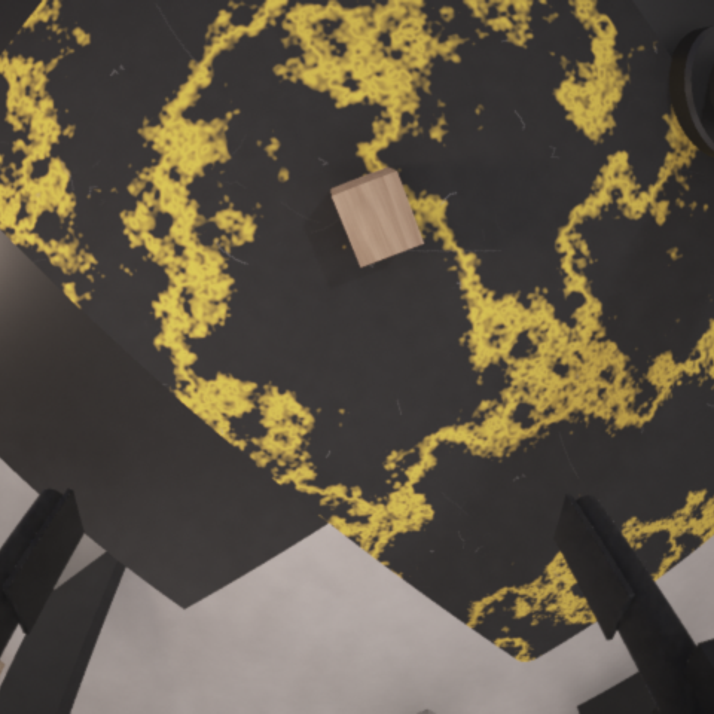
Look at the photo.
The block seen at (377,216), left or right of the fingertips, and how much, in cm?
2.7 cm right
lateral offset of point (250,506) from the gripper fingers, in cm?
5.2 cm left
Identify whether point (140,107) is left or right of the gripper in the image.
left
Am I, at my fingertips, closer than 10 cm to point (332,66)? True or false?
false
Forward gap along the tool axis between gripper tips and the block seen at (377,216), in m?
approx. 0.182 m
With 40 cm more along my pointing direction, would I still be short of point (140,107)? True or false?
false
